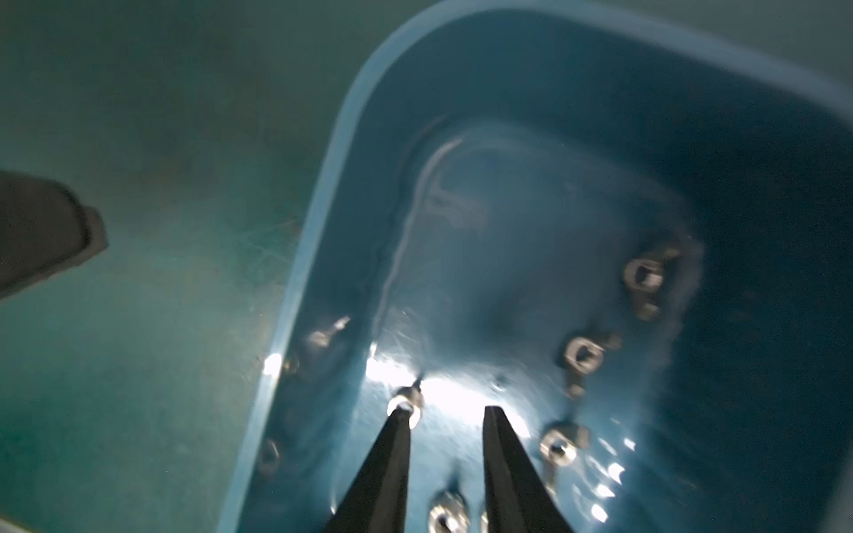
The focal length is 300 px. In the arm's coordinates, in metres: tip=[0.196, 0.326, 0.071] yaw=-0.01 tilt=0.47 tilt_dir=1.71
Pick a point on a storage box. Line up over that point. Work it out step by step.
Storage box: pixel (322, 185)
Where the gripper would land: (436, 371)
Gap right in the image ≈ -0.031 m
Gap up in the image ≈ 0.073 m
Image right, in the arm's axes = (cos(yaw), sin(yaw)) = (cos(-0.01), sin(-0.01)) = (1.000, -0.010)
Image up, in the arm's axes = (-sin(yaw), cos(yaw)) = (0.010, 1.000)
Move = gap right * image right + gap up * image up = -0.031 * (1.000, -0.010) + 0.073 * (0.010, 1.000) = (-0.030, 0.073) m
New position = tip + move = (0.196, 0.326) + (-0.030, 0.073) = (0.166, 0.399) m
Length of the move = sqrt((-0.030)^2 + 0.073^2) = 0.079 m
Lined up before moving (within 0.02 m)? 0.079 >= 0.02, so no
